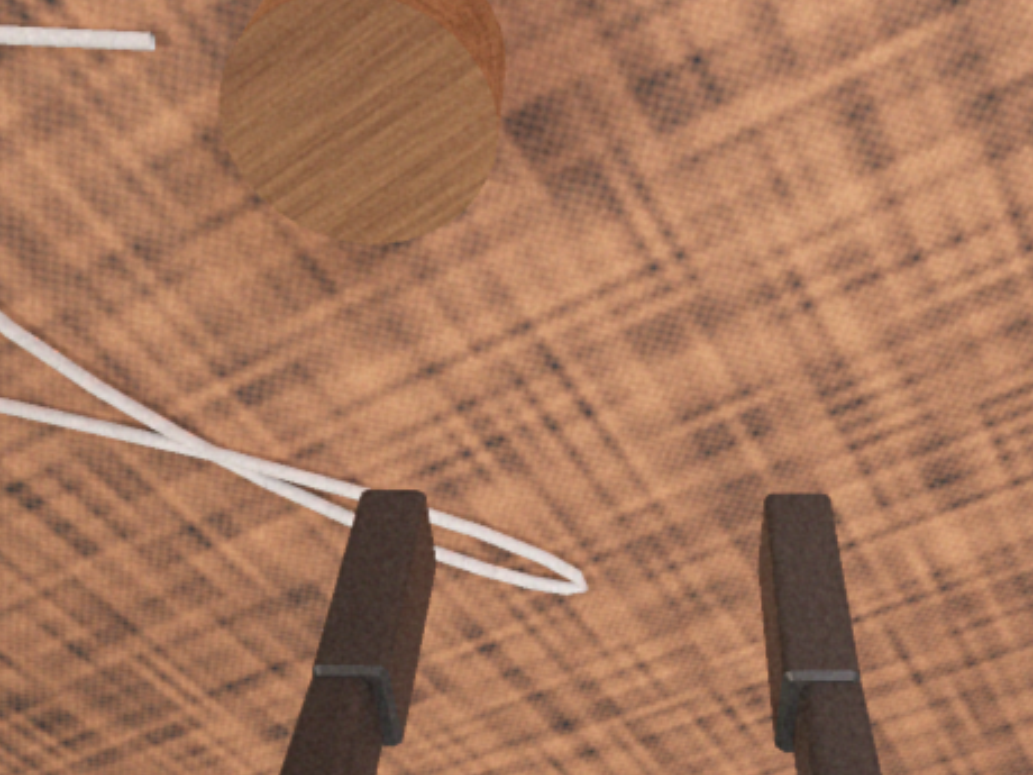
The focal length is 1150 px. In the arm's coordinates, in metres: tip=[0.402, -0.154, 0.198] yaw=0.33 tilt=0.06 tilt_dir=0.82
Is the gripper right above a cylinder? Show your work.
Cylinder: pixel (367, 90)
Going straight down, the gripper lands at: (585, 41)
Gap right in the image ≈ -0.033 m
Gap up in the image ≈ 0.003 m
Image right, in the arm's axes = (cos(yaw), sin(yaw)) = (cos(0.33), sin(0.33)) = (0.946, 0.324)
Image up, in the arm's axes = (-sin(yaw), cos(yaw)) = (-0.324, 0.946)
Move = gap right * image right + gap up * image up = -0.033 * (0.946, 0.324) + 0.003 * (-0.324, 0.946) = (-0.032, -0.008) m
Goal = tip + move = (0.402, -0.154) + (-0.032, -0.008) = (0.370, -0.162) m
Distance to move = sqrt((-0.032)^2 + (-0.008)^2) = 0.033 m
Lined up (within 0.02 m)? 0.033 >= 0.02, so no
